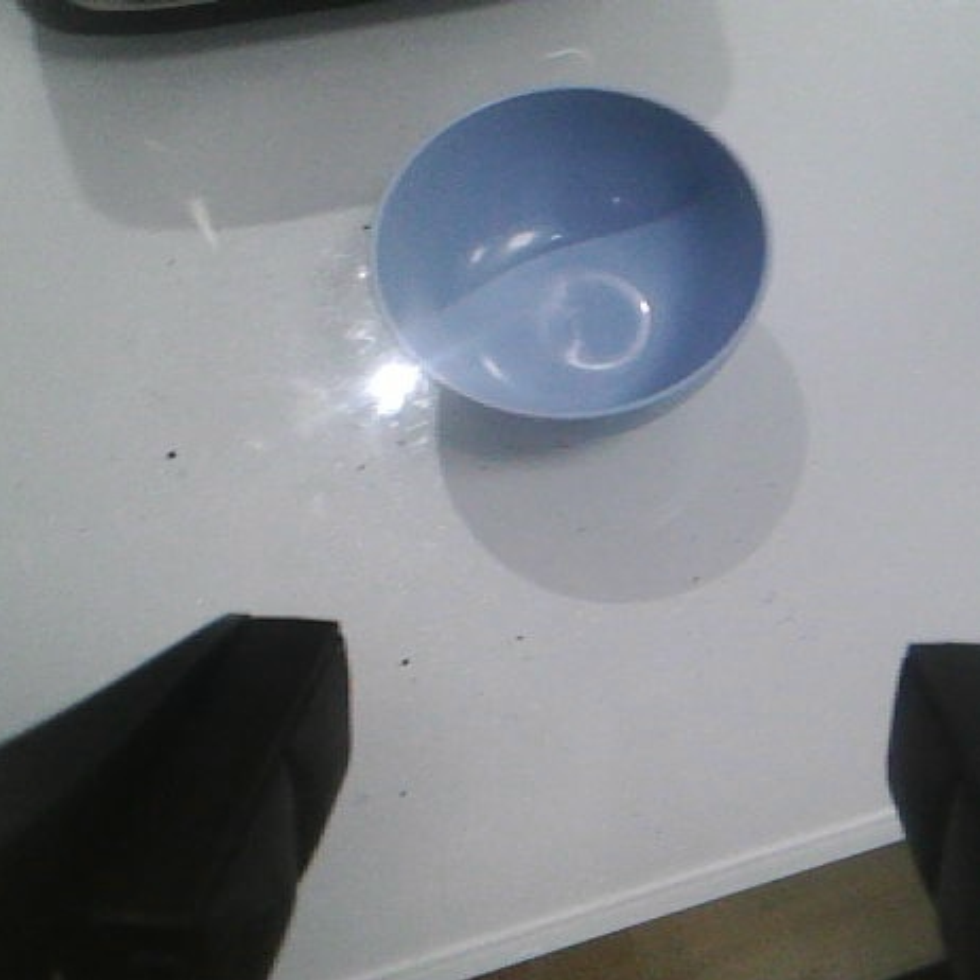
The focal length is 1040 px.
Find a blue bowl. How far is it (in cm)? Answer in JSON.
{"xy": [573, 242], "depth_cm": 40.9}
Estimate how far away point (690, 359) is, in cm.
37.2
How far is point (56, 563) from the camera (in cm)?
35.8
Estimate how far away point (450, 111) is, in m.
0.446
